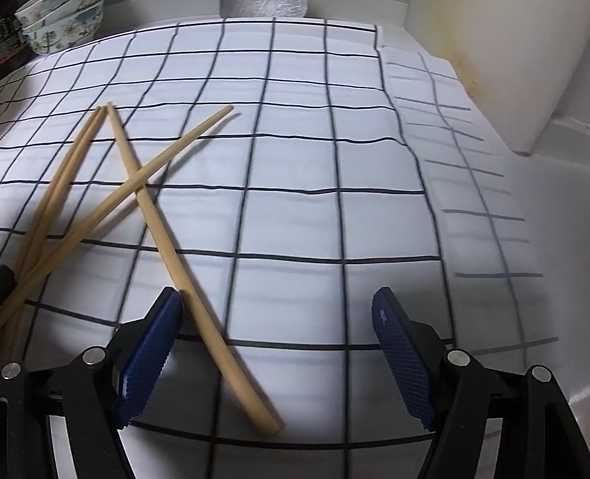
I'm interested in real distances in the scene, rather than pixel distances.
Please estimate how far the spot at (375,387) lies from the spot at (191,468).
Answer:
7.4 cm
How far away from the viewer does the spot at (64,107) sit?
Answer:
19.6 cm
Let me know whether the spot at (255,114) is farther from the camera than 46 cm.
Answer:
nope
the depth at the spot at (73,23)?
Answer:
22.5 cm
